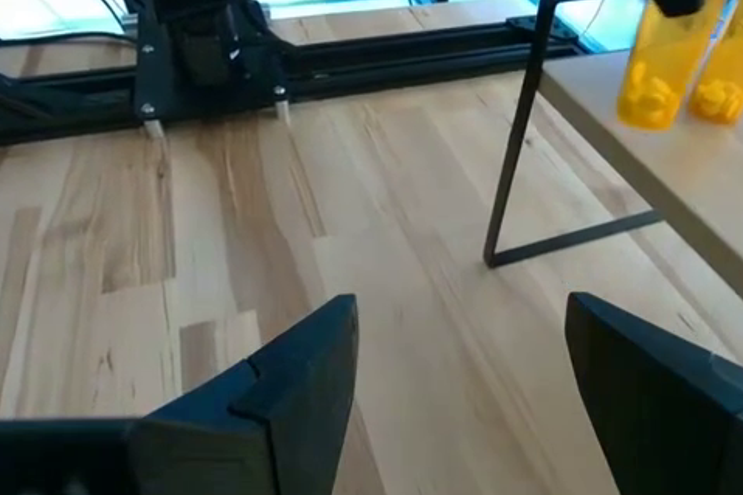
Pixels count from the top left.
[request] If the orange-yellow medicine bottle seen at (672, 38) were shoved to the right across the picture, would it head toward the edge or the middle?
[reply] the edge
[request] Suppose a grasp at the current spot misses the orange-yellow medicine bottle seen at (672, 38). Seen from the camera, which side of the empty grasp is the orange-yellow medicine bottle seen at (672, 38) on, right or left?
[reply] right
